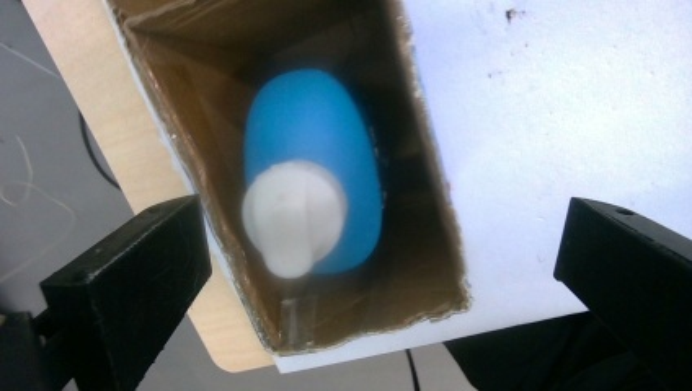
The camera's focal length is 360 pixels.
Horizontal direction for moving the box at (x=209, y=48) to the blue bottle? (left/right)
Right
Against the box at (x=209, y=48), is the blue bottle nearer to or farther from the camera? Reply closer or farther.
Closer
To head to the box at (x=209, y=48), should the blue bottle move down or up in the image?
Up
Is the blue bottle slimmer than 9 centimetres?
Yes
